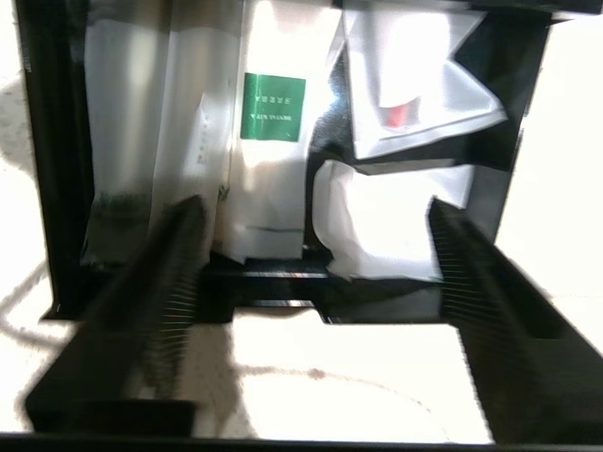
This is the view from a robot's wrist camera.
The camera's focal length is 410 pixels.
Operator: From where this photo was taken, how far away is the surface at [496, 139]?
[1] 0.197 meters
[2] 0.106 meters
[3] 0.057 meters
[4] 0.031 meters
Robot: 1
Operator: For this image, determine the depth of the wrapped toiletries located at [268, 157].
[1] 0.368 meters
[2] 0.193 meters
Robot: 2
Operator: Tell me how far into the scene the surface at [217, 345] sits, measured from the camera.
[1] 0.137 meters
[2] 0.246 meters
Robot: 2
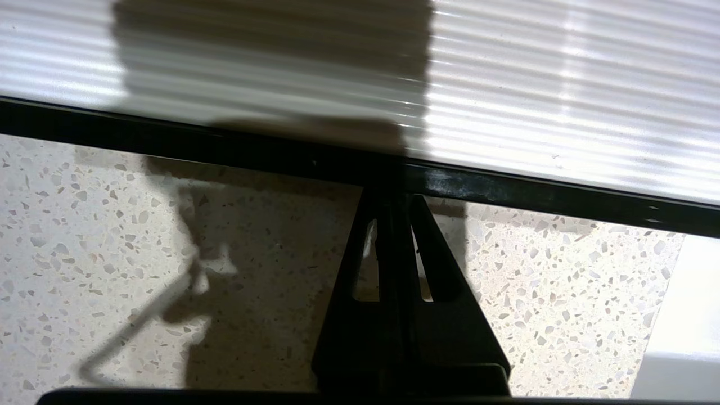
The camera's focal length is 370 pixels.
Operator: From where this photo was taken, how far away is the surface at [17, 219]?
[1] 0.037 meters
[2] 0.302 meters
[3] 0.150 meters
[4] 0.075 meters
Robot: 3
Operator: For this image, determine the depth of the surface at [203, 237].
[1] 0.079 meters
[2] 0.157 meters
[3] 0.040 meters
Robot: 2
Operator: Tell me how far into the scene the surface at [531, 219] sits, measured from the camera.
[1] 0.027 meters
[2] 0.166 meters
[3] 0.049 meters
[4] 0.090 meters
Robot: 2
